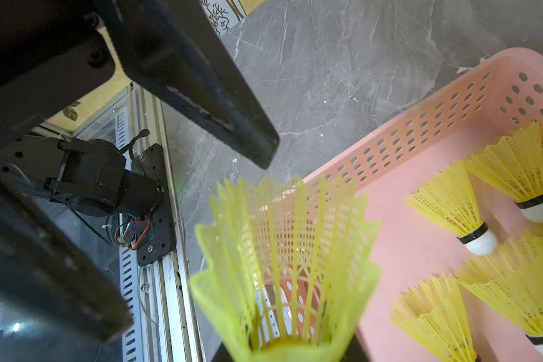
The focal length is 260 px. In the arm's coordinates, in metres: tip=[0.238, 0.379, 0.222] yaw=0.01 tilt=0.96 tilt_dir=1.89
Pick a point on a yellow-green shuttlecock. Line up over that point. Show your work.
Yellow-green shuttlecock: pixel (508, 278)
Spot straight below the gripper: (286, 315)
Error right in the picture ≈ 0.117 m
Error up in the picture ≈ 0.020 m
Picture right, in the arm's axes = (cos(yaw), sin(yaw)) = (cos(0.01), sin(0.01)) = (1.000, 0.010)
Picture up, in the arm's axes = (-sin(yaw), cos(yaw)) = (-0.010, 1.000)
Move = error right × picture right + error up × picture up = 0.117 × (1.000, 0.010) + 0.020 × (-0.010, 1.000) = (0.117, 0.021) m
New position = tip + move = (0.238, 0.379) + (0.117, 0.021) = (0.355, 0.400) m
Distance to move = √(0.117² + 0.021²) = 0.119 m
Lined up before the move (within 0.02 m)? 0.119 ≥ 0.02, so no
